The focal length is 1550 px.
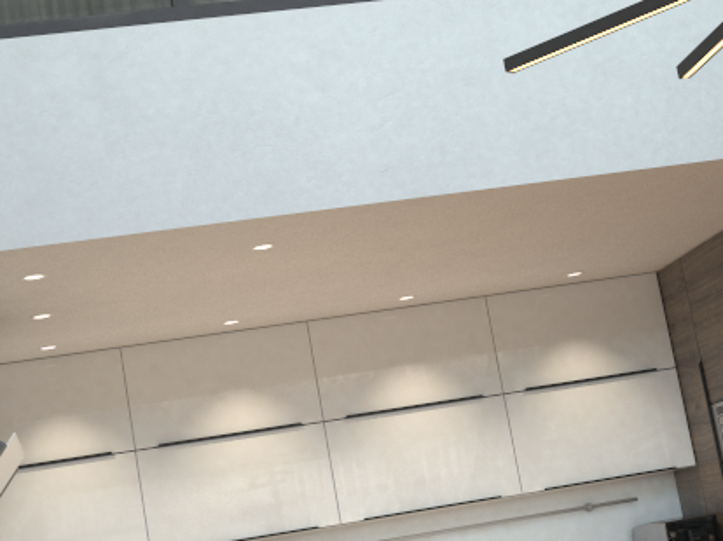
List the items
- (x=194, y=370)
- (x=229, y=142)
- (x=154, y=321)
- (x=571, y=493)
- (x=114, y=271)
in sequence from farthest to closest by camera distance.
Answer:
(x=571, y=493)
(x=194, y=370)
(x=154, y=321)
(x=114, y=271)
(x=229, y=142)

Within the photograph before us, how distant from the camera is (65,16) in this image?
5.15 meters

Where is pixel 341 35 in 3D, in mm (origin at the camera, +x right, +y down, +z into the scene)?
(-68, -791, 5245)

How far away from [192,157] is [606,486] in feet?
10.9

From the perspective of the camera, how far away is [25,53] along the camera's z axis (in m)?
5.05

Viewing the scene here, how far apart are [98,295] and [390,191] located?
52.0 inches

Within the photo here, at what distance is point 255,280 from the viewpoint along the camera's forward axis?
6033mm

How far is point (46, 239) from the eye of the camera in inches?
194

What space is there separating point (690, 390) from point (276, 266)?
2406 millimetres

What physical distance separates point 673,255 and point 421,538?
178 centimetres

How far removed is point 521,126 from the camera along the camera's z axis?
528 cm

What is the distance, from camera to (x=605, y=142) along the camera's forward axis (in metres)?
5.32

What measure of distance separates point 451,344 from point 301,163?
2307mm

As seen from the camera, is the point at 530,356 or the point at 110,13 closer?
the point at 110,13

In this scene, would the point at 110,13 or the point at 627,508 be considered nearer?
the point at 110,13

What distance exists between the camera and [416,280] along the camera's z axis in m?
6.62

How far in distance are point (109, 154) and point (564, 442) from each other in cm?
305

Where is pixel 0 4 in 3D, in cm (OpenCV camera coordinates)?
(-119, -88, 512)

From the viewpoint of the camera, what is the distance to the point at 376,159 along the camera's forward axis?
5167mm

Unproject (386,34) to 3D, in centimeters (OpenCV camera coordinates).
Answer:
(9, -80, 527)

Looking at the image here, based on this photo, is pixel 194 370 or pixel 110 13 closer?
pixel 110 13

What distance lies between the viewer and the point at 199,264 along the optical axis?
5587mm

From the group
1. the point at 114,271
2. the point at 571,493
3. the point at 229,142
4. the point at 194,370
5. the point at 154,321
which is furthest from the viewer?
the point at 571,493
